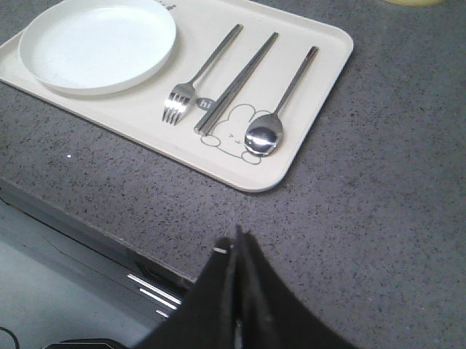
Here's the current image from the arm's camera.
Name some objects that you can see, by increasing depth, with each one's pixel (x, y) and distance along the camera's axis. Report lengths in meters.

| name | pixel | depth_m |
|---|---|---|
| metal spoon | [265, 134] | 0.361 |
| metal chopstick | [203, 127] | 0.372 |
| metal fork | [175, 105] | 0.385 |
| beige tray | [134, 113] | 0.388 |
| white plate | [73, 46] | 0.447 |

